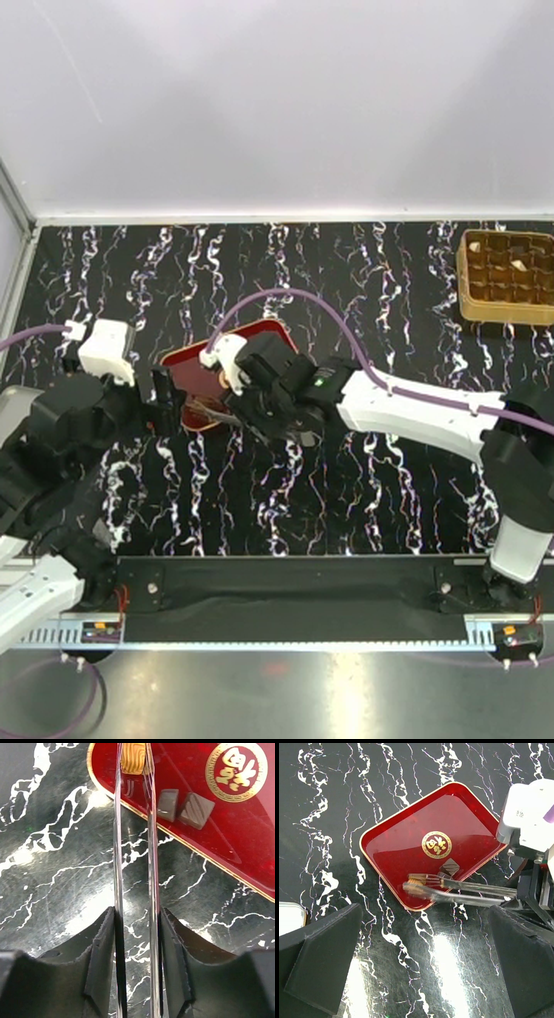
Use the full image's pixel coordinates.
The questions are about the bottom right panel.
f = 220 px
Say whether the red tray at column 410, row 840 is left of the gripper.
Yes.
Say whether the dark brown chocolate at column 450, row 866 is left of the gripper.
No.
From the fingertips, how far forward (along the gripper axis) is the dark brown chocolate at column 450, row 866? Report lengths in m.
It's 0.188 m.
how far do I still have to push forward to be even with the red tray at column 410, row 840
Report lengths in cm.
23.8 cm more.
